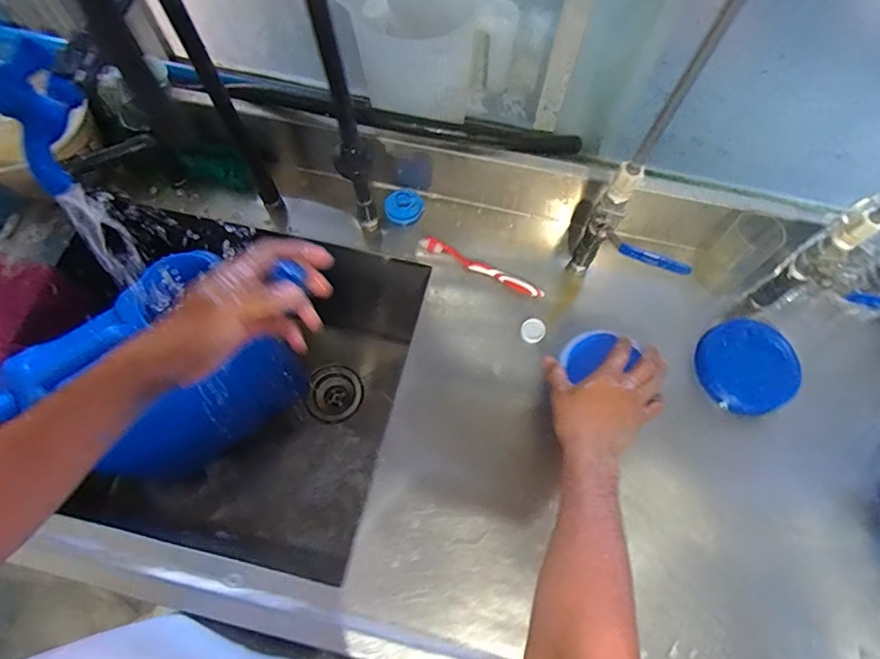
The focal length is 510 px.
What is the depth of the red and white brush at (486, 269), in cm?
71.1
